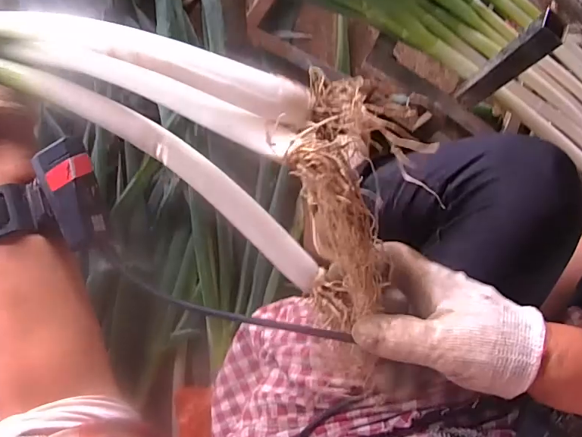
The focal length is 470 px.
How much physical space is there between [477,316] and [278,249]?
121mm

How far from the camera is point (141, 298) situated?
0.652m

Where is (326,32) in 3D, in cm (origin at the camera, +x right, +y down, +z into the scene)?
(6.9, -30.3, 73.0)

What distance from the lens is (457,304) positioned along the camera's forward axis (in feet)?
0.801

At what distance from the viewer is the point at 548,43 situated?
1.147ft

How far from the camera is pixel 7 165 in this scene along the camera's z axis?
0.860 feet

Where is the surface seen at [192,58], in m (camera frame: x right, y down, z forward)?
(-0.048, -0.083, 0.227)

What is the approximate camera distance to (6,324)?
23.1cm

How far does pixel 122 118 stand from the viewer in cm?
27.2

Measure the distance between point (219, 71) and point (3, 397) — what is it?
8.89 inches

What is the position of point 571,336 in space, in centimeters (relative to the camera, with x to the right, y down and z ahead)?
(16.9, 6.6, 23.3)

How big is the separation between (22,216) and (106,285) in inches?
14.85

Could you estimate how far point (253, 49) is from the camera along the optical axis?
0.680 m

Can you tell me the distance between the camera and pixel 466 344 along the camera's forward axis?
0.230 metres

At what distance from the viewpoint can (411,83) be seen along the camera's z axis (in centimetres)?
53.5
